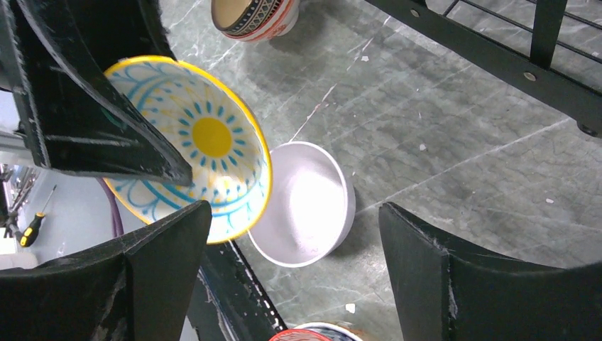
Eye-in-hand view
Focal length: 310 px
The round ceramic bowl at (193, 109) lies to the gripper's left.
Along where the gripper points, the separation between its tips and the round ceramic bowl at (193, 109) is 68 mm.
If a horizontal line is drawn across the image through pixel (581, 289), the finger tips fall above it.
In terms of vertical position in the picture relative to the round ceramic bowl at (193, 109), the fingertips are further down.
